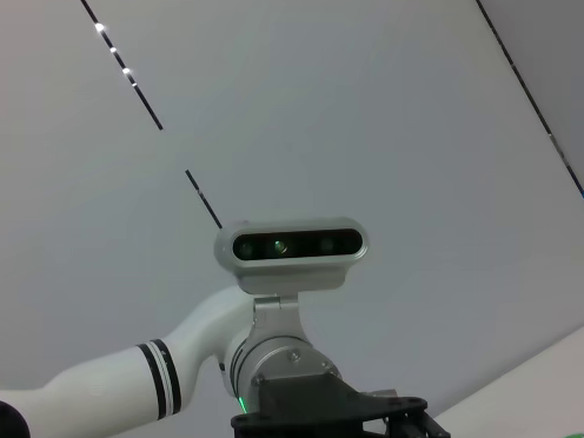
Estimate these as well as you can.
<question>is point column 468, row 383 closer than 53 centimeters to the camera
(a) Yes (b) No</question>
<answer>(b) No</answer>
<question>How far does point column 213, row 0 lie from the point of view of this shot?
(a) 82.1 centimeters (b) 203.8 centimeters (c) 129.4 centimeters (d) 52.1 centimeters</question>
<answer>(a) 82.1 centimeters</answer>
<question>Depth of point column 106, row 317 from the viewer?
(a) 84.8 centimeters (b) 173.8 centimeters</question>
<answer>(a) 84.8 centimeters</answer>
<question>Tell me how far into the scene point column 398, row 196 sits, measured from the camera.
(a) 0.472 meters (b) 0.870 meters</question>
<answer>(b) 0.870 meters</answer>
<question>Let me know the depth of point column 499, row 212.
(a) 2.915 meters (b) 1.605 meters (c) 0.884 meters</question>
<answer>(c) 0.884 meters</answer>
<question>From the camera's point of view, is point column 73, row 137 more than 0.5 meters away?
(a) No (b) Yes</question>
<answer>(b) Yes</answer>
